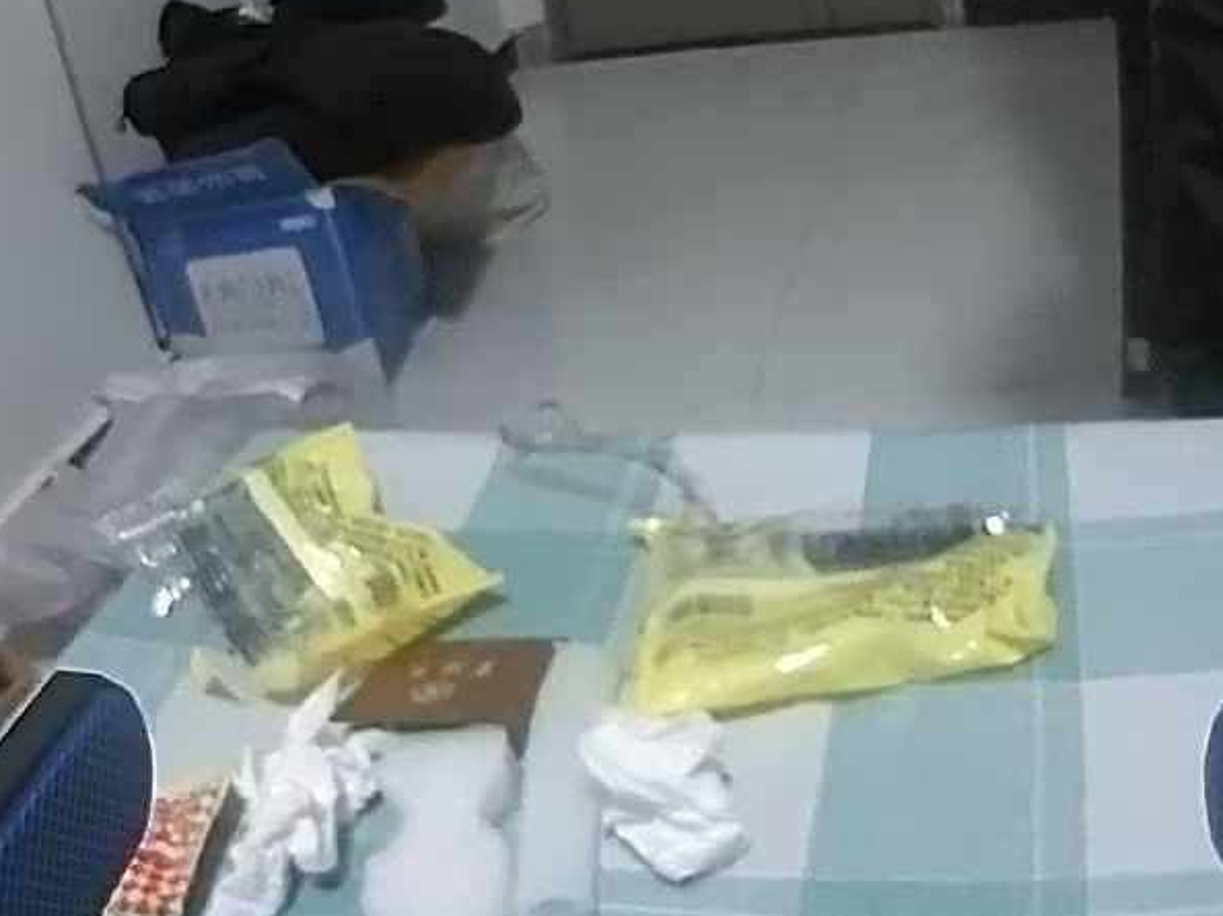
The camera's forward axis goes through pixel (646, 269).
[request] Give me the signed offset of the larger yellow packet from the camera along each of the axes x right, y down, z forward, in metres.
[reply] (0.044, 0.084, 0.357)
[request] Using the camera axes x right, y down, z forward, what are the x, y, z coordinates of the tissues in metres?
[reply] (-0.101, 0.130, 0.311)
